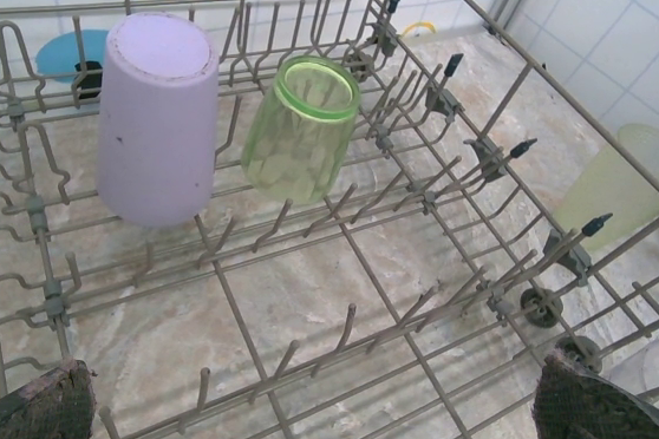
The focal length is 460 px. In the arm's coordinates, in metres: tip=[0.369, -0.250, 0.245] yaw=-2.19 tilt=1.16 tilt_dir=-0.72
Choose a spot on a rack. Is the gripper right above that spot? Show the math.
Rack: pixel (271, 394)
Spot straight below the gripper: below the picture
Gap right in the picture ≈ 0.017 m
Gap up in the picture ≈ 0.065 m
Picture right, in the arm's axes = (cos(yaw), sin(yaw)) = (cos(-2.19), sin(-2.19)) = (-0.580, -0.814)
Picture up, in the arm's axes = (-sin(yaw), cos(yaw)) = (0.814, -0.580)
Move = gap right × picture right + gap up × picture up = 0.017 × (-0.580, -0.814) + 0.065 × (0.814, -0.580) = (0.043, -0.052) m
New position = tip + move = (0.369, -0.250) + (0.043, -0.052) = (0.412, -0.302) m
Distance to move = √(0.043² + (-0.052)²) = 0.067 m
Lined up (within 0.02 m)? 0.067 ≥ 0.02, so no
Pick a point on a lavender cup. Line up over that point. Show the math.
Lavender cup: pixel (157, 117)
Spot straight below the gripper: below the picture
Gap right in the picture ≈ -0.070 m
Gap up in the picture ≈ 0.177 m
Picture right, in the arm's axes = (cos(yaw), sin(yaw)) = (cos(-2.19), sin(-2.19)) = (-0.580, -0.814)
Picture up, in the arm's axes = (-sin(yaw), cos(yaw)) = (0.814, -0.580)
Move = gap right × picture right + gap up × picture up = -0.070 × (-0.580, -0.814) + 0.177 × (0.814, -0.580) = (0.185, -0.046) m
New position = tip + move = (0.369, -0.250) + (0.185, -0.046) = (0.554, -0.296) m
Distance to move = √(0.185² + (-0.046)²) = 0.191 m
Lined up to begin with (within 0.02 m)? 0.191 ≥ 0.02, so no
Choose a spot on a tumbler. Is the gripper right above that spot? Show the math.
Tumbler: pixel (299, 129)
Spot straight below the gripper: below the picture
Gap right in the picture ≈ 0.016 m
Gap up in the picture ≈ 0.217 m
Picture right, in the arm's axes = (cos(yaw), sin(yaw)) = (cos(-2.19), sin(-2.19)) = (-0.580, -0.814)
Picture up, in the arm's axes = (-sin(yaw), cos(yaw)) = (0.814, -0.580)
Move = gap right × picture right + gap up × picture up = 0.016 × (-0.580, -0.814) + 0.217 × (0.814, -0.580) = (0.167, -0.139) m
New position = tip + move = (0.369, -0.250) + (0.167, -0.139) = (0.536, -0.389) m
Distance to move = √(0.167² + (-0.139)²) = 0.217 m
Lined up (within 0.02 m)? 0.217 ≥ 0.02, so no
